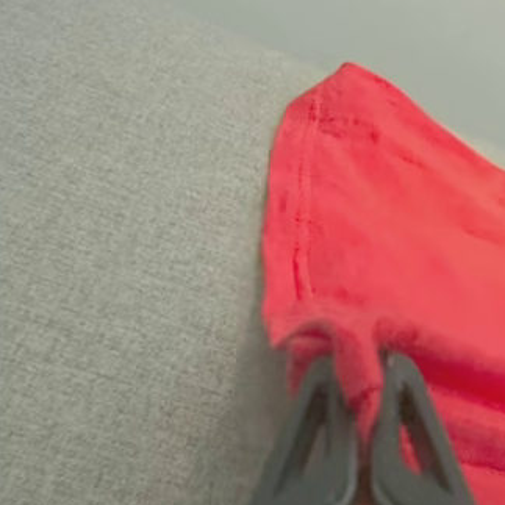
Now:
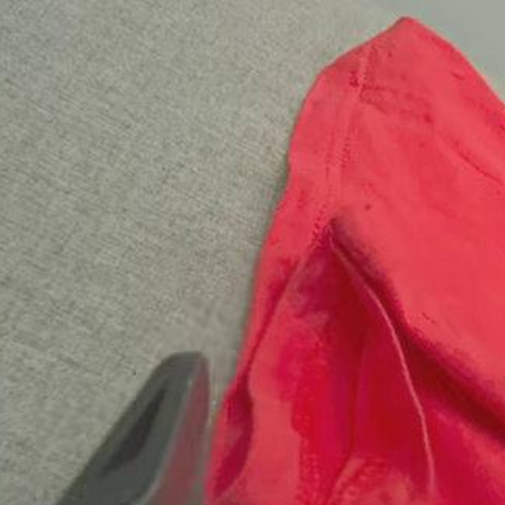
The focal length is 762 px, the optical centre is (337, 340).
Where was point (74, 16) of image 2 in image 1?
[71, 116]
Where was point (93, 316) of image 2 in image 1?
[118, 342]
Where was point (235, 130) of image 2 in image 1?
[212, 190]
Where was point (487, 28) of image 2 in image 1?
[432, 76]
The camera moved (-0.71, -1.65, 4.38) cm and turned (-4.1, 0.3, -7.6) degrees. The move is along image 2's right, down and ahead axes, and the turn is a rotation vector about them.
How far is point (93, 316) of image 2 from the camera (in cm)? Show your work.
In image 1: (118, 342)
Lens distortion: small
Corrected for the turn = (118, 342) rotated by (4.1, -0.3, 7.6) degrees = (118, 258)
Disparity in y = 258 - 316 = -58 px
Pixels from centre = 258 - 340 = -82 px
Depth = (focal length × move down - pixels from centre × move ahead) / disparity = (762 × (-1.65) - (-82) × 4.38) / (-58) = (-1257.3 - (-359.16)) / (-58) = -898.14 / (-58) = 15.5 cm
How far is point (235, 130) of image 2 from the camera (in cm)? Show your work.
In image 1: (212, 190)
Lens distortion: small
Corrected for the turn = (212, 190) rotated by (4.1, -0.3, 7.6) degrees = (231, 117)
Disparity in y = 117 - 130 = -13 px
Pixels from centre = 117 - 340 = -223 px
Depth = (focal length × move down - pixels from centre × move ahead) / disparity = (762 × (-1.65) - (-223) × 4.38) / (-13) = (-1257.3 - (-976.74)) / (-13) = -280.56 / (-13) = 21.6 cm
